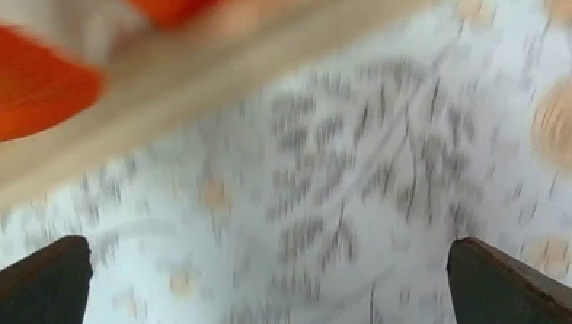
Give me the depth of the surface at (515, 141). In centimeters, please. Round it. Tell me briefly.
It's roughly 25 centimetres from the lens.

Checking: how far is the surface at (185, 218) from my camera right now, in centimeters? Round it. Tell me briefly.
Somewhere near 29 centimetres.

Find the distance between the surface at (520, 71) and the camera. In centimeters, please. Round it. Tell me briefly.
26 centimetres or so.

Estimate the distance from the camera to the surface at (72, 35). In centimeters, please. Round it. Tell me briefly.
27 centimetres or so.

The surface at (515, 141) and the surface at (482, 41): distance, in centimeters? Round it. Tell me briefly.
About 5 centimetres apart.

